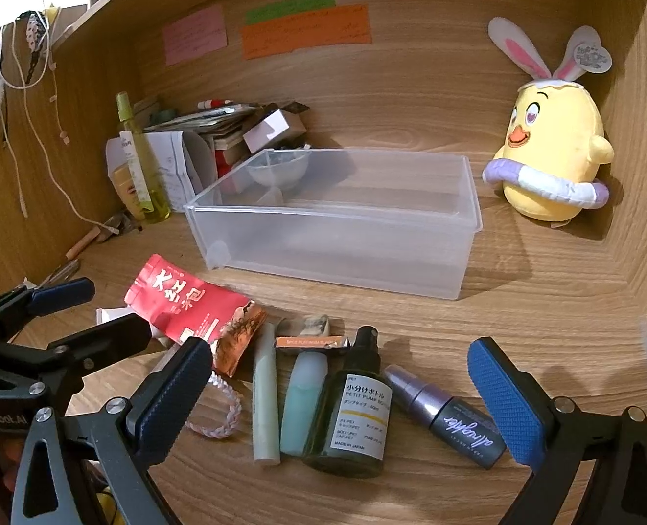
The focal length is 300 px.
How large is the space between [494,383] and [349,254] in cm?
16.8

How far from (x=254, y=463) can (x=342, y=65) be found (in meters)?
0.475

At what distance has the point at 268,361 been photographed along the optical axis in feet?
0.639

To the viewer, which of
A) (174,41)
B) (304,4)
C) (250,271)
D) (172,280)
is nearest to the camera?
(172,280)

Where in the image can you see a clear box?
[339, 220]

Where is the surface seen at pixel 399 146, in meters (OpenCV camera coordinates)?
(0.115, -0.179, 0.431)

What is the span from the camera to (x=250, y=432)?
0.166 m

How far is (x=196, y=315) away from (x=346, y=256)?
4.92 inches

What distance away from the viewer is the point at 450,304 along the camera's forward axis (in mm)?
231

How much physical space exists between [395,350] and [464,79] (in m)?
0.376

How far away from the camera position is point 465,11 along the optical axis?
270 mm

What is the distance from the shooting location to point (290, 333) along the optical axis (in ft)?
0.713

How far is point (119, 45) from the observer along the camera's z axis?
381mm

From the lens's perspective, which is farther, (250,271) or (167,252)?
(167,252)

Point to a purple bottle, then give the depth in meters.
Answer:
[442, 413], 0.138 meters

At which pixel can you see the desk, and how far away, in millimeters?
[540, 303], 210 millimeters

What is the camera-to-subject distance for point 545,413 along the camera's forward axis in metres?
0.057

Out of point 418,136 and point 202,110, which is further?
point 202,110

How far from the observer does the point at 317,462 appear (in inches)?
4.91

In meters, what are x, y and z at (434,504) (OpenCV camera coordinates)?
(0.057, 0.130, 0.114)
